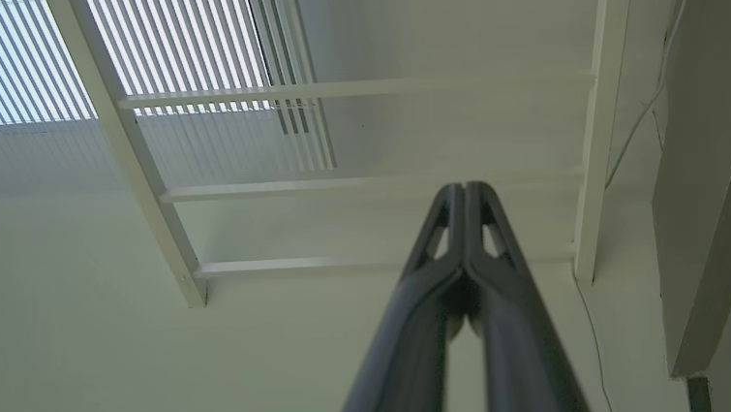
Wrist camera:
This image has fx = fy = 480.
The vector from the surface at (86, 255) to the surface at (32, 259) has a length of 0.5 feet.
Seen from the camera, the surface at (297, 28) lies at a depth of 3.0 feet.
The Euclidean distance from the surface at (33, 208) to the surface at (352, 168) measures 2.7 feet.
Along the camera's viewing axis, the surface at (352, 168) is 3.8 feet out.
